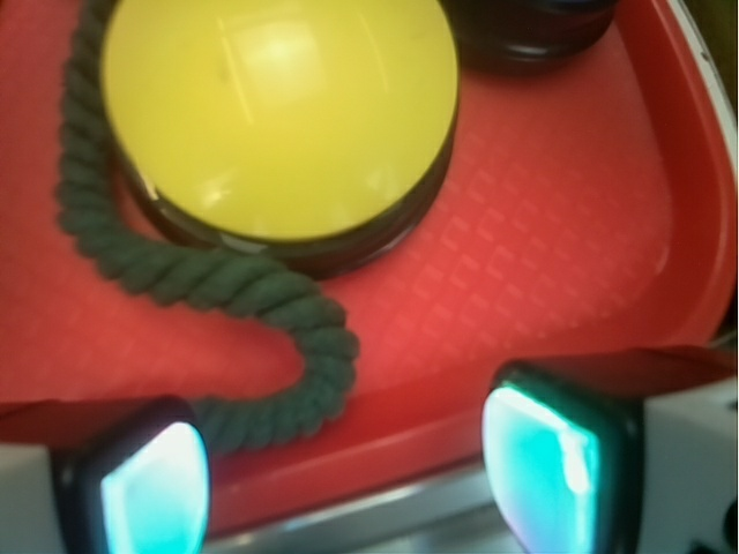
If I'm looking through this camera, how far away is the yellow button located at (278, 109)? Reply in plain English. The camera is 71 mm from the yellow button located at (278, 109).
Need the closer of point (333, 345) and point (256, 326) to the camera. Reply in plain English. Point (333, 345) is closer to the camera.
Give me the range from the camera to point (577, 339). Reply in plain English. It's 111 mm away.
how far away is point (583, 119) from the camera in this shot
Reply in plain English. Around 118 mm.
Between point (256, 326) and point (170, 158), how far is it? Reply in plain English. My estimate is 49 mm.
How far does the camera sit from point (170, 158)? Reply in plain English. The camera is 69 mm from point (170, 158).
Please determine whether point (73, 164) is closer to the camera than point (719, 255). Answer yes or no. yes
